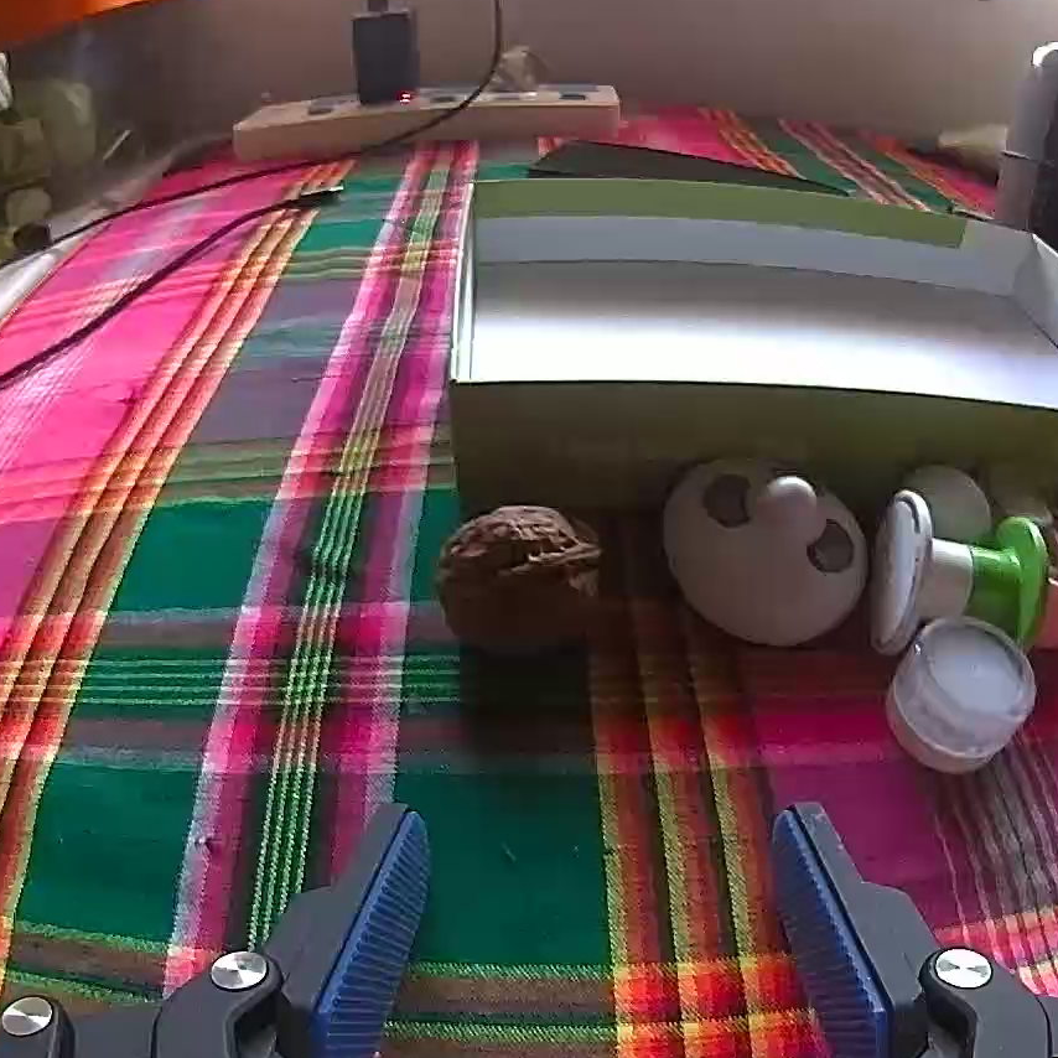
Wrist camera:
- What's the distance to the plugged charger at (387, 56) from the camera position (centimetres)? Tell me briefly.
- In camera coordinates, the plugged charger at (387, 56) has a depth of 37.5 centimetres.
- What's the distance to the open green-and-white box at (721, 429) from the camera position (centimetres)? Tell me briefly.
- In camera coordinates, the open green-and-white box at (721, 429) has a depth of 16.3 centimetres.
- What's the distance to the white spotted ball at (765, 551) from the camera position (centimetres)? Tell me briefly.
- In camera coordinates, the white spotted ball at (765, 551) has a depth of 15.0 centimetres.
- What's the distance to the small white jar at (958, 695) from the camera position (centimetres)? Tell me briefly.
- In camera coordinates, the small white jar at (958, 695) has a depth of 12.9 centimetres.
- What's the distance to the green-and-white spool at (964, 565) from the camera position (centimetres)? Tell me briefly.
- In camera coordinates, the green-and-white spool at (964, 565) has a depth of 14.1 centimetres.
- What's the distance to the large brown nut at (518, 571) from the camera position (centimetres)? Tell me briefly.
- In camera coordinates, the large brown nut at (518, 571) has a depth of 13.5 centimetres.
